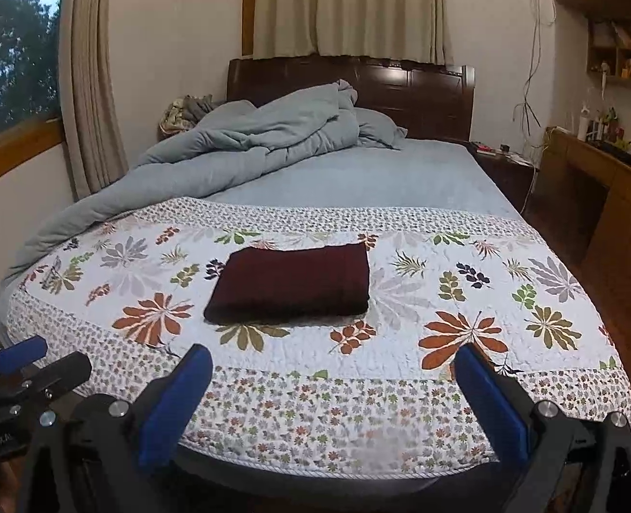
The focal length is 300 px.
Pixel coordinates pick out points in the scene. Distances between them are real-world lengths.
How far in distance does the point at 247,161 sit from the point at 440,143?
1313mm

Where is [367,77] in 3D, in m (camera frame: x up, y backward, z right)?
(1.230, -1.751, 0.339)

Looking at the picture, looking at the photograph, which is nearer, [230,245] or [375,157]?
[230,245]

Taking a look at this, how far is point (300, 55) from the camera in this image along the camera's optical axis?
5.773ft

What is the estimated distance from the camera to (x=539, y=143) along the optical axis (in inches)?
67.83

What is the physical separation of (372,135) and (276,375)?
1.454 metres

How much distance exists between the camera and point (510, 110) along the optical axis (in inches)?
66.53

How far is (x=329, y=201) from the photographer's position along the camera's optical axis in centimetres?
100.7

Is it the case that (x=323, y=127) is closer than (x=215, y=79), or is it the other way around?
(x=323, y=127)

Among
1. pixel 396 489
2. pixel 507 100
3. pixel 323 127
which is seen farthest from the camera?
pixel 507 100

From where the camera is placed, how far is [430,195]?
39.65 inches

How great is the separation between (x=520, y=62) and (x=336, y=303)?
2336 mm

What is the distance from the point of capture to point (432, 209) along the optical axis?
2.942 ft

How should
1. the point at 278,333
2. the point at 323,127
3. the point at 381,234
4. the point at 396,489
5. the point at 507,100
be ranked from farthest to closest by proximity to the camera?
the point at 507,100, the point at 323,127, the point at 381,234, the point at 278,333, the point at 396,489

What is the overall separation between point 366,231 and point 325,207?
0.221 metres

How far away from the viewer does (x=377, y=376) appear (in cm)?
42.8

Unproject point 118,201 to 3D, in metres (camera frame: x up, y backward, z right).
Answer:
(0.200, -0.874, -0.704)

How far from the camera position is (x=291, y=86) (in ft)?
6.123

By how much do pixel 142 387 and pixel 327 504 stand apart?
1.166 feet

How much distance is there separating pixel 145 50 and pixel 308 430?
2252 millimetres

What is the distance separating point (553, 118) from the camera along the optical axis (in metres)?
1.577

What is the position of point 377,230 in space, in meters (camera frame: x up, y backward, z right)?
(0.073, -0.817, 0.174)
